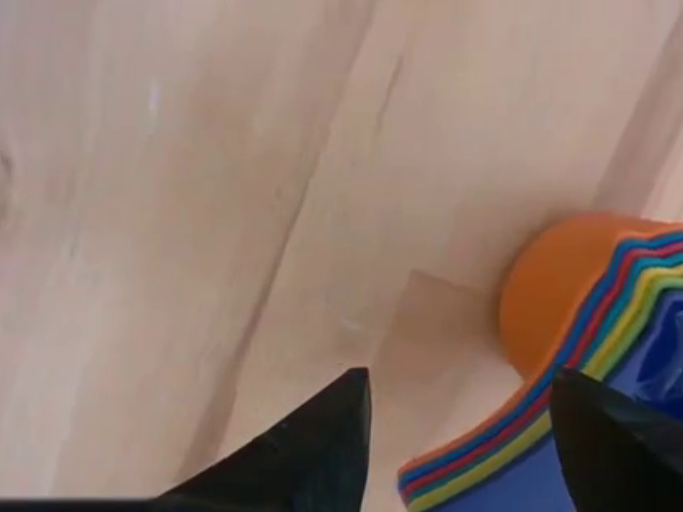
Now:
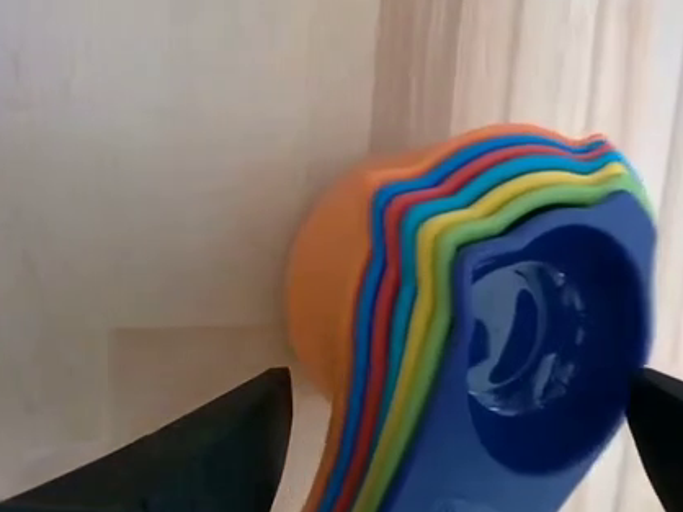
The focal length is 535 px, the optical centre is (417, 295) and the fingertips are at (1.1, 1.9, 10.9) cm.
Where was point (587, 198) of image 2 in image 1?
out of view
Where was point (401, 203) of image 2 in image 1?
[634, 253]
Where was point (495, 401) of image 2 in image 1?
[640, 388]
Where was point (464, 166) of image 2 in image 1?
[675, 243]
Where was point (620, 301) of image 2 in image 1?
out of view
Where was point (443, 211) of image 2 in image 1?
[657, 266]
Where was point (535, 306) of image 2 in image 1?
[677, 339]
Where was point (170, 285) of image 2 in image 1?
[452, 253]
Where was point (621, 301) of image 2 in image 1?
out of view
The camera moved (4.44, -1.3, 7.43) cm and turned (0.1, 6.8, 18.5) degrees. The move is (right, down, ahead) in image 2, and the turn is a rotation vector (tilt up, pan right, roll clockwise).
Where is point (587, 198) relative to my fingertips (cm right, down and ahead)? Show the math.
Same point in image 1: out of view, so can't triangulate
Depth by eye ≈ 10.4 cm
Right of the camera = (x − centre x) × depth / focal length = (587 − 417) × 10.4 / 535 = 3.3 cm
Down from the camera = (y − centre y) × depth / focal length = (198 − 295) × 10.4 / 535 = -1.9 cm
Offset = (right, down, depth) − fingertips = (3.3, -1.9, 10.4) − (1.1, 1.9, 10.9) = (2.2, -3.8, -0.5) cm
Would closing now pinch that exact spot? no
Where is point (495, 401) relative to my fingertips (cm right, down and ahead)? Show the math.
Same point in image 1: (640, 388)
Lens distortion: small
Corrected for the turn = (640, 388) rotated by (-0.1, -6.8, -18.5) degrees = (587, 322)
Parallax in x = 587 − 495 = 92 px
Pixels from centre = 587 − 417 = 170 px
Depth = (focal length × move right − pixels from centre × move ahead) / parallax = (535 × 4.44 − 170 × 7.43) / 92 = (2375.4 − 1263.1) / 92 = 1112.3 / 92 = 12.1 cm
Right of the camera = (x − centre x) × depth / focal length = (495 − 417) × 12.1 / 535 = 1.8 cm
Down from the camera = (y − centre y) × depth / focal length = (401 − 295) × 12.1 / 535 = 2.4 cm
Offset = (right, down, depth) − fingertips = (1.8, 2.4, 12.1) − (1.1, 1.9, 10.9) = (0.7, 0.5, 1.2) cm
Would closing now pinch that exact spot? maybe
